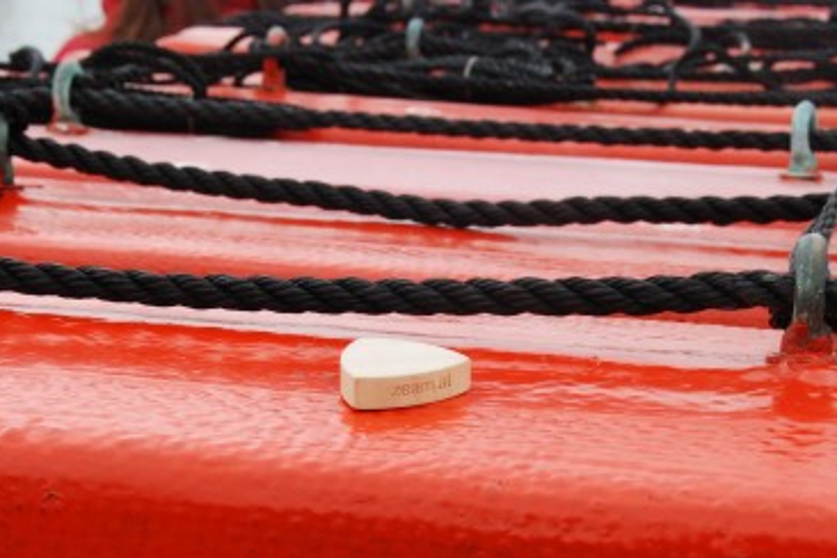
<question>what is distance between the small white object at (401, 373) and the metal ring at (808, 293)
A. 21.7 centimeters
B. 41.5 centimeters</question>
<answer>A.</answer>
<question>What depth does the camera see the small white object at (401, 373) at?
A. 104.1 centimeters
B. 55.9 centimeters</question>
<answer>A.</answer>
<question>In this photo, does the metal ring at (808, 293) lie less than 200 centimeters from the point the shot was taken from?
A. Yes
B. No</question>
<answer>A.</answer>
